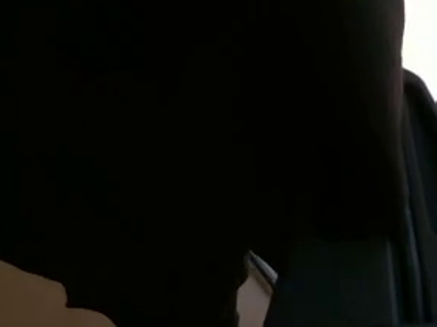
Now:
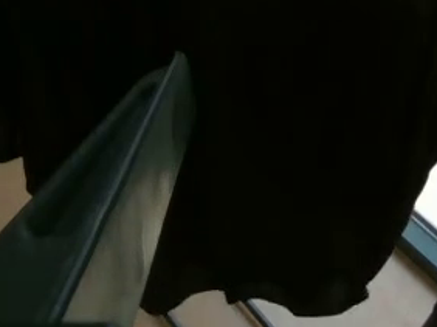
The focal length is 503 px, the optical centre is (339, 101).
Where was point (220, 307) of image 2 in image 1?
hidden
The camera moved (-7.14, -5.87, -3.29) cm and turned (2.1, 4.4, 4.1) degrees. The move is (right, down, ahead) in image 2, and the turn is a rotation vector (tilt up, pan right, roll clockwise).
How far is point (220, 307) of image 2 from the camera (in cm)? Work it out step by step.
Same point in image 1: hidden, so can't triangulate
Depth by eye: about 115.7 cm
